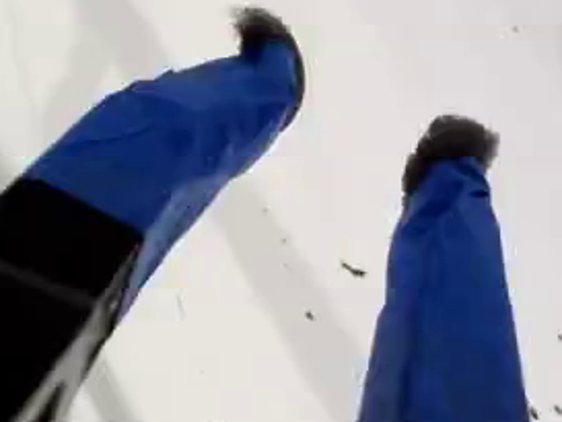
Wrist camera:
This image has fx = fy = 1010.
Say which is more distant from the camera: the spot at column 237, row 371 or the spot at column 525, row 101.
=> The spot at column 237, row 371.
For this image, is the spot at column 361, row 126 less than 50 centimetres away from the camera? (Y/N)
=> Y.
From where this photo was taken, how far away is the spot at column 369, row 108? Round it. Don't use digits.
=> Twenty-eight centimetres.
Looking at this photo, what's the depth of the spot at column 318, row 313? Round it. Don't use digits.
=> Thirty-one centimetres.
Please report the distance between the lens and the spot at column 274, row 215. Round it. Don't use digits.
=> Thirty-two centimetres.
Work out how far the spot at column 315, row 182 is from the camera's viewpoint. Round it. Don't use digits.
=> Thirty centimetres.
